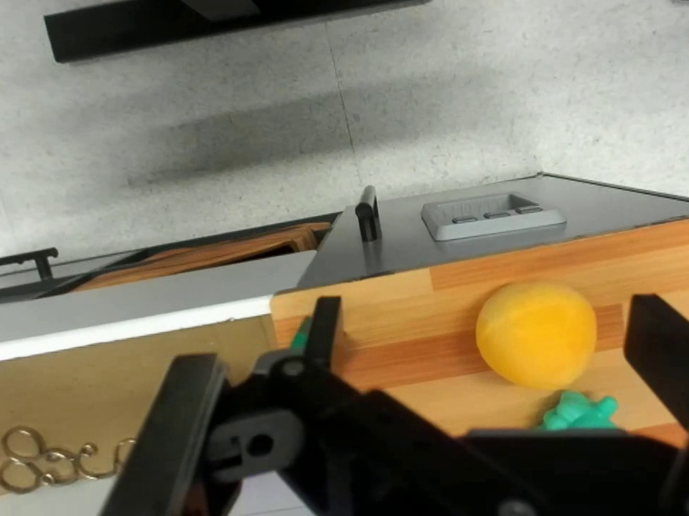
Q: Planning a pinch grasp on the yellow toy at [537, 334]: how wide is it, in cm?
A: A gripper closing on the yellow toy at [537, 334] needs an opening of about 7.3 centimeters.
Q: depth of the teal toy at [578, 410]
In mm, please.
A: Measured from the camera, the teal toy at [578, 410] is 325 millimeters away.
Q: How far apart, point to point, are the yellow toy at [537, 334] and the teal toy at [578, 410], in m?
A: A straight line from the yellow toy at [537, 334] to the teal toy at [578, 410] would be 0.062 meters long.
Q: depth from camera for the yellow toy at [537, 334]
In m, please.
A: Looking through the camera, the yellow toy at [537, 334] is about 0.304 meters away.
